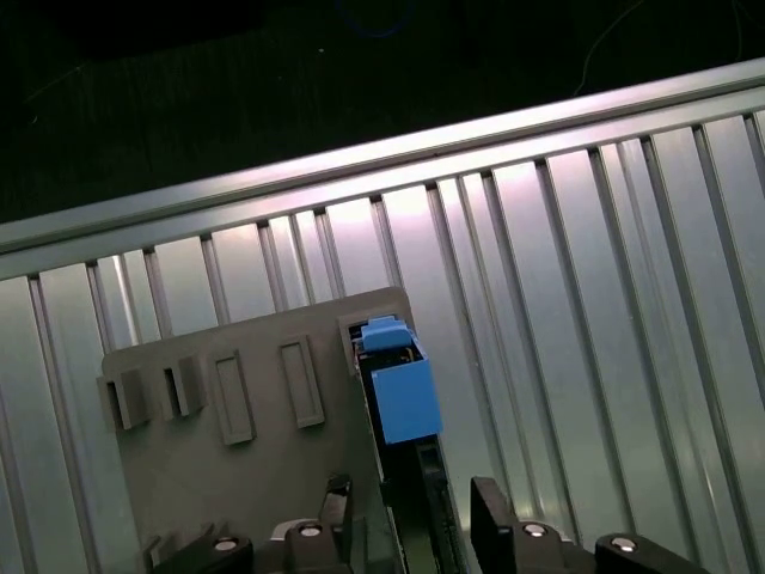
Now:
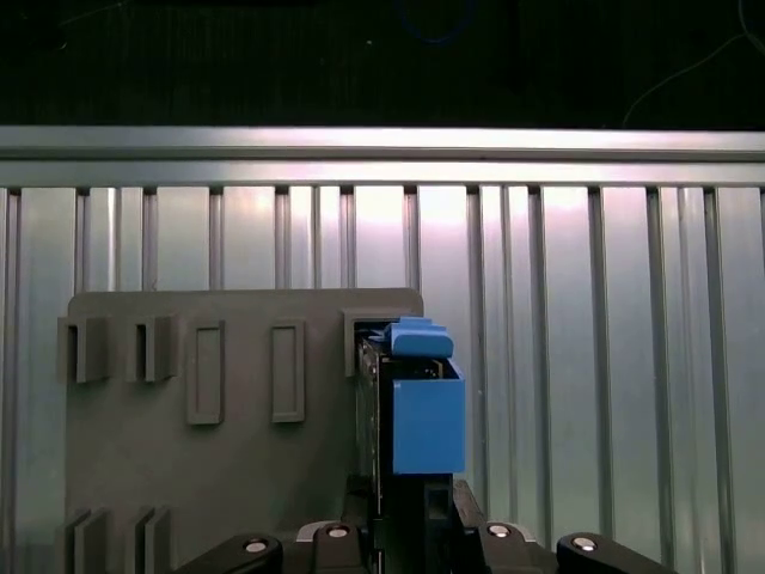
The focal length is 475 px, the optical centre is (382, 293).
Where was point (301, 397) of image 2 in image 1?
[318, 401]
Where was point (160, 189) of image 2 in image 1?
[157, 247]
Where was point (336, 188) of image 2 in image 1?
[310, 211]
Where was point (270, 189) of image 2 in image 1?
[252, 225]
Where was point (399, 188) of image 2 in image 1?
[365, 199]
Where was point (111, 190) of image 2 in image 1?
[115, 257]
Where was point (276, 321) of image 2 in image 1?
[282, 340]
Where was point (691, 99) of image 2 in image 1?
[645, 34]
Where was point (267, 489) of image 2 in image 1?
[306, 487]
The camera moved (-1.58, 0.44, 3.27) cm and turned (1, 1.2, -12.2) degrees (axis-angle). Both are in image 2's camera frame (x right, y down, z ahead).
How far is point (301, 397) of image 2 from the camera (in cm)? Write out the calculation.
In image 1: (318, 401)
Lens distortion: small
With the camera's turn undone = (318, 401) rotated by (-1, -1.2, 12.2) degrees = (285, 393)
Shift in x = 285 - 301 = -16 px
Pixels from centre = 285 - 382 = -97 px
Depth = (focal length * move right - pixels from centre * move ahead) / shift = (475 * (-1.58) - (-97) * 3.27) / (-16) = (-750.5 - (-317.19)) / (-16) = -433.31 / (-16) = 27.1 cm
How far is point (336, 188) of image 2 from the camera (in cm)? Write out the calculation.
In image 1: (310, 211)
Lens distortion: small
With the camera's turn undone = (310, 211) rotated by (-1, -1.2, 12.2) degrees = (318, 205)
Shift in x = 318 - 336 = -18 px
Pixels from centre = 318 - 382 = -64 px
Depth = (focal length * move right - pixels from centre * move ahead) / shift = (475 * (-1.58) - (-64) * 3.27) / (-18) = (-750.5 - (-209.28)) / (-18) = -541.22 / (-18) = 30.1 cm
